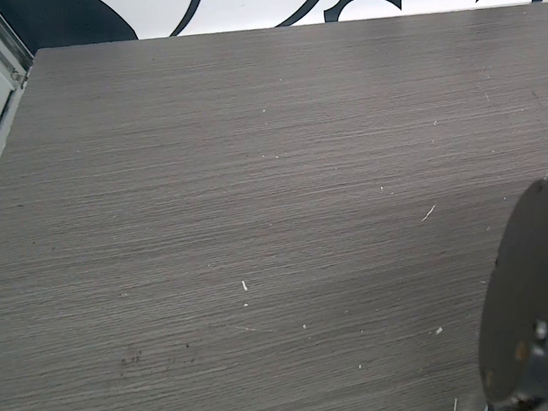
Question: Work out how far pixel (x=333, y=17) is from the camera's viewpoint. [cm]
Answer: 61.9 cm

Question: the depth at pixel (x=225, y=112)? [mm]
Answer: 517 mm

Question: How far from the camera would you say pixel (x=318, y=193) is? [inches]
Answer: 16.3 in

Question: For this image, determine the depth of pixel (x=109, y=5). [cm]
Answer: 62.3 cm

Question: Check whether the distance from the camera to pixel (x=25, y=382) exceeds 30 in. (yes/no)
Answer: no

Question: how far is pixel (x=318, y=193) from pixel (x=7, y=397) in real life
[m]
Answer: 0.289 m

